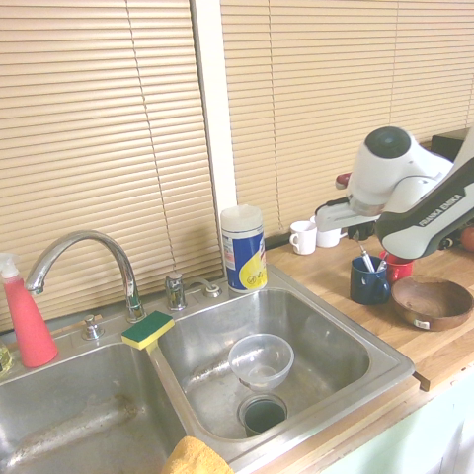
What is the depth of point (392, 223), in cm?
59.2
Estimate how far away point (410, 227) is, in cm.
57.0
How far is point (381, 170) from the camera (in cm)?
61.5
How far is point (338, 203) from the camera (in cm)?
74.8
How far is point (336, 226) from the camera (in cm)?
80.4
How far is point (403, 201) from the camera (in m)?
0.605
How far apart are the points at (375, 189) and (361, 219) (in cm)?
15.3
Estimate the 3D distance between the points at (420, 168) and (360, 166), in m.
0.090
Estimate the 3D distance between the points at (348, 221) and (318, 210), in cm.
7.9
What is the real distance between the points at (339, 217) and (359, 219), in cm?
5.7
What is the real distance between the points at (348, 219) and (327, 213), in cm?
5.5
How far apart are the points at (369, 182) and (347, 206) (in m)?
0.118
